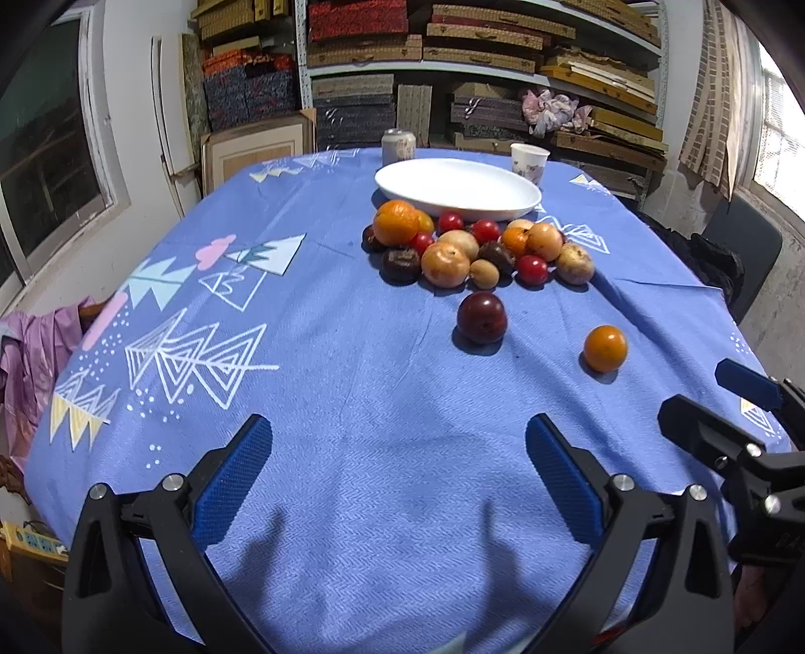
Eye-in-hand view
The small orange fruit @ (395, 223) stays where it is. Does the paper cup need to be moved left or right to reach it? Left.
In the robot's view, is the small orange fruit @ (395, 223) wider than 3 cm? Yes.
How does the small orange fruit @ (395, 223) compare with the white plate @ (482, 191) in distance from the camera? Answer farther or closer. Closer.
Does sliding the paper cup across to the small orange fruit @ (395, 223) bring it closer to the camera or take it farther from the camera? Closer.
